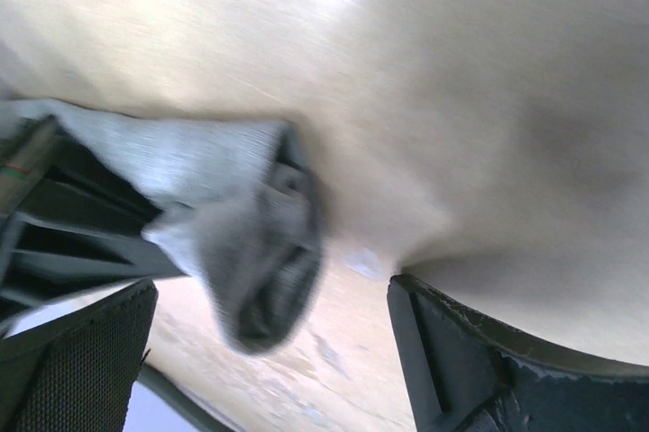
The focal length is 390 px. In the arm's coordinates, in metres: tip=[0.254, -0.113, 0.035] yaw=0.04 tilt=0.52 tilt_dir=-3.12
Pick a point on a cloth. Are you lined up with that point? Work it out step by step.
Cloth: pixel (220, 171)
Spot straight below the gripper: (310, 240)
Offset right in the picture: about -0.026 m
Offset up in the picture: about 0.041 m
Picture right, in the arm's axes = (cos(yaw), sin(yaw)) = (cos(0.04), sin(0.04)) = (0.999, 0.040)
Picture up, in the arm's axes = (-sin(yaw), cos(yaw)) = (-0.040, 0.999)
Move = offset right * picture right + offset up * picture up = -0.026 * (0.999, 0.040) + 0.041 * (-0.040, 0.999) = (-0.028, 0.040) m
Target = tip + move = (0.254, -0.113) + (-0.028, 0.040) = (0.226, -0.073) m
Distance to move = sqrt((-0.028)^2 + 0.040^2) = 0.049 m
Lined up (within 0.02 m)? 0.049 >= 0.02, so no
